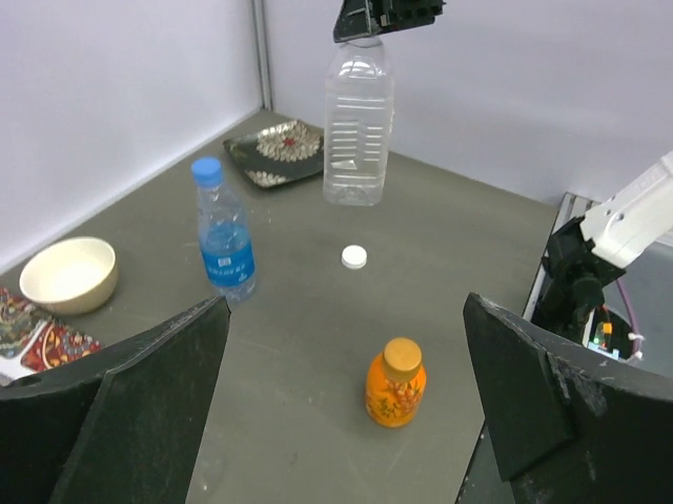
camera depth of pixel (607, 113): 68 centimeters
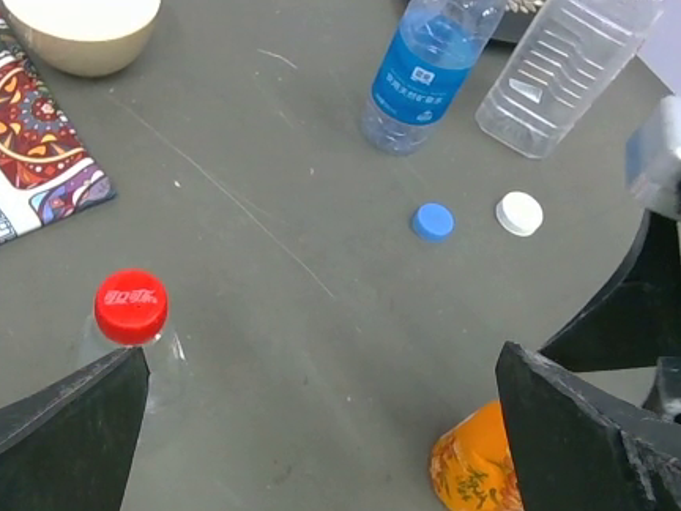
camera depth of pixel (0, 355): 37 centimeters
